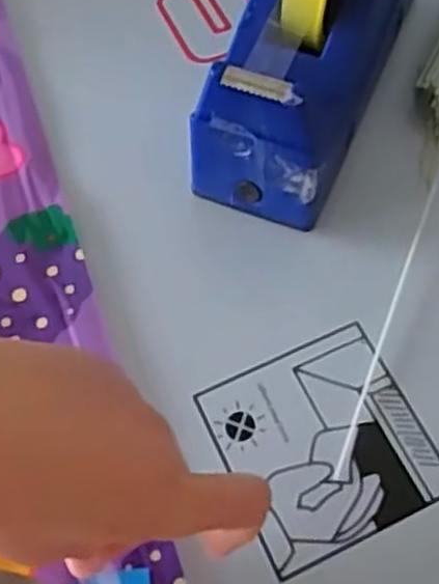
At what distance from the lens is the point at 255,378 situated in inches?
15.39

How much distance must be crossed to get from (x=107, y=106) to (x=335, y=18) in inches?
6.25

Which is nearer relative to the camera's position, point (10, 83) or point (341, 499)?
point (341, 499)

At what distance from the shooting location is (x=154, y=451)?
0.922 ft

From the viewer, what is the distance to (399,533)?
1.165 feet

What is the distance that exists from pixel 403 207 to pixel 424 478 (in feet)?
0.478

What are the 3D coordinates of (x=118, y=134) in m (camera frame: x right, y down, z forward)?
(-0.060, -0.095, 0.476)

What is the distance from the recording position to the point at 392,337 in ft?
1.294

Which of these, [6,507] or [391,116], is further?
[391,116]

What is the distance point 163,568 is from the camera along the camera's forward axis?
0.350 m

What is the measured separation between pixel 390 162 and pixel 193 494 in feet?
0.820

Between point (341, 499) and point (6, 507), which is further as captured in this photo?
point (341, 499)

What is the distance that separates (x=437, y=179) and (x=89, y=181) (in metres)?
0.200

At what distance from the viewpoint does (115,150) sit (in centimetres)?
47.3

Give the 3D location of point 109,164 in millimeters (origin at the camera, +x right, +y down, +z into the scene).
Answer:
(-65, -76, 472)

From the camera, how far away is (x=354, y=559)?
0.351 metres

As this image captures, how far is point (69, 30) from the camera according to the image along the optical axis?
50.4 centimetres

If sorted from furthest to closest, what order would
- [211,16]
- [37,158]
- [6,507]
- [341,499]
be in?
[211,16], [37,158], [341,499], [6,507]

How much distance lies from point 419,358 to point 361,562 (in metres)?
0.100

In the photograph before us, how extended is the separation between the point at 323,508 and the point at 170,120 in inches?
9.63

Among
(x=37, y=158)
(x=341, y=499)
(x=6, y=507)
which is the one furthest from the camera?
(x=37, y=158)

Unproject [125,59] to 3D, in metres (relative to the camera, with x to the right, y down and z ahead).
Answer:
(-0.059, -0.147, 0.495)

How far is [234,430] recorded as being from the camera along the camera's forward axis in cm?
38.0
